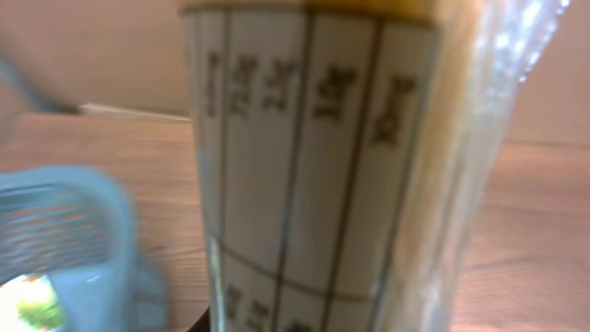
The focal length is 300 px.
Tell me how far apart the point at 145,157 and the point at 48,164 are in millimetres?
171

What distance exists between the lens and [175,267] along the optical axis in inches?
19.59

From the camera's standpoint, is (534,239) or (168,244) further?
(534,239)

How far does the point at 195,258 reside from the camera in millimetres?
508

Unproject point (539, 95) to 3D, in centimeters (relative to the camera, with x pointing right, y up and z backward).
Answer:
(45.5, 13.3, -55.3)

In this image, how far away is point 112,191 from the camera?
0.255 m

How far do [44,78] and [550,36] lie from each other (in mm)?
888

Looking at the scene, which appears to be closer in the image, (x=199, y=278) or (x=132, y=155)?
(x=199, y=278)

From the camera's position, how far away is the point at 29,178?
0.252 metres

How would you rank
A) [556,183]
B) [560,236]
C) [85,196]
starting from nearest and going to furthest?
1. [85,196]
2. [560,236]
3. [556,183]

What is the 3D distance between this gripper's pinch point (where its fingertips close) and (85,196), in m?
0.244

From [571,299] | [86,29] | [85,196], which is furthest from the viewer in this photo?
[571,299]

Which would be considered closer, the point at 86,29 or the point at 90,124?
the point at 86,29

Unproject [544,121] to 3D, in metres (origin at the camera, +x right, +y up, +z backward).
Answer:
(0.522, 0.096, -0.623)

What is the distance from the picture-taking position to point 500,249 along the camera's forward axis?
574mm

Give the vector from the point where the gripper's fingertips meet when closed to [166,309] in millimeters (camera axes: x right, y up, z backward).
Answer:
(-204, -192, -374)

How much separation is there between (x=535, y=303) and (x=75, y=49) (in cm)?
93.3

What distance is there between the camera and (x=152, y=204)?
541mm

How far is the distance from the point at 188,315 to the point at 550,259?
67.7 cm

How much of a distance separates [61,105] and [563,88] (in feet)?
3.293

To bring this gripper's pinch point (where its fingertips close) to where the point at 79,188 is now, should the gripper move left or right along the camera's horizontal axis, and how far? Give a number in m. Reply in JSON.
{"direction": "left", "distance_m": 0.185}

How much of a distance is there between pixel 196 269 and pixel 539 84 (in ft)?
2.239

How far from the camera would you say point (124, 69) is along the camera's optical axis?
549 mm

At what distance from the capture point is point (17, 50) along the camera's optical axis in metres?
0.531

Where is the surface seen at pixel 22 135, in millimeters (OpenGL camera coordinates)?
(-528, 61, -572)

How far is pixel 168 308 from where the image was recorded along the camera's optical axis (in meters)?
0.471

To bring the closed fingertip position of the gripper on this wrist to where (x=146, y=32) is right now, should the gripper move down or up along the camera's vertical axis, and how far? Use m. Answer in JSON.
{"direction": "up", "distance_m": 0.247}
